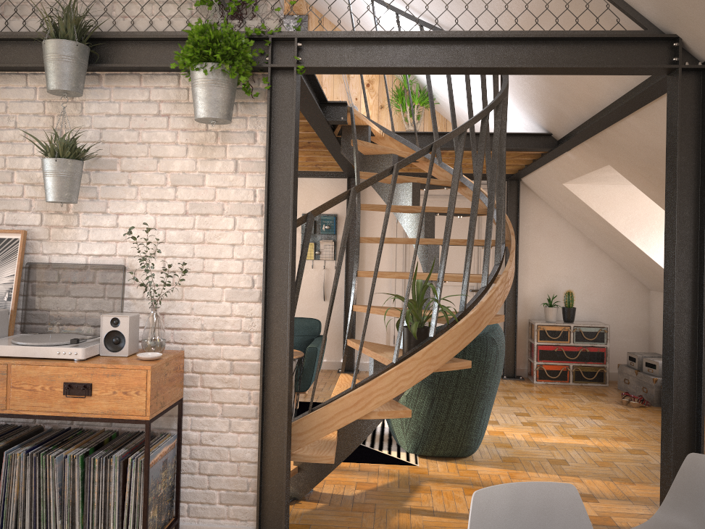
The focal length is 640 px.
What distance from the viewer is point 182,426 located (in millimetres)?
3190

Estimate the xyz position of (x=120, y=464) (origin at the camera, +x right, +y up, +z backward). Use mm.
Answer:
(-998, -858, -2793)

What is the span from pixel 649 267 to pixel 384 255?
2.94 meters

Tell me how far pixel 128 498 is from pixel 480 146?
256 cm

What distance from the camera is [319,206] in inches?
130

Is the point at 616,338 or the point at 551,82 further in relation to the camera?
the point at 616,338

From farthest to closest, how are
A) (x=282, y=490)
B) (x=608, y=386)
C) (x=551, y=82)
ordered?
(x=608, y=386)
(x=551, y=82)
(x=282, y=490)

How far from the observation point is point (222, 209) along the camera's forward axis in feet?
10.4

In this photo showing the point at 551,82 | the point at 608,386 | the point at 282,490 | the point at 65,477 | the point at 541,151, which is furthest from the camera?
the point at 608,386

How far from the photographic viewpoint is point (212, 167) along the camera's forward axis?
318cm

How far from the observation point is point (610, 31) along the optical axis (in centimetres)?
299

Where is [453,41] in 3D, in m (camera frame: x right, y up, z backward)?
(0.48, 1.07, -3.04)

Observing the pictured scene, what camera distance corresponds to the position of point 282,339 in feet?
10.3

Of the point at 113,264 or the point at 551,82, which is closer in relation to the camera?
the point at 113,264

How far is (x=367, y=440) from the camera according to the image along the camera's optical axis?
5.03m

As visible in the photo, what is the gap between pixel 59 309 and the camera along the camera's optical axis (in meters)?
3.23

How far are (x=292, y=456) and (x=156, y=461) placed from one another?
0.72 meters

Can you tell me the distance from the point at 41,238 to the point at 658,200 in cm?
426

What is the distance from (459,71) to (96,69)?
1.80 metres

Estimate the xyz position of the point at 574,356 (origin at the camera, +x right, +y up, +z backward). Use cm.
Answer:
(252, -105, -735)

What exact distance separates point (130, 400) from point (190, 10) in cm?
190

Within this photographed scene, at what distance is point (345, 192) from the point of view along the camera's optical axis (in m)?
3.30
